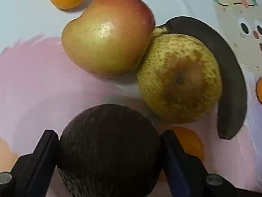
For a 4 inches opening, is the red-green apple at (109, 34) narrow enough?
Yes
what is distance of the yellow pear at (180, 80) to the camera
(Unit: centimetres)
Approximately 15.2 centimetres.
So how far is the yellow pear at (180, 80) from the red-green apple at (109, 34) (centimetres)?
Around 5.9 centimetres.
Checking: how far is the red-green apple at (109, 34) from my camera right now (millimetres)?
Its depth is about 140 millimetres.
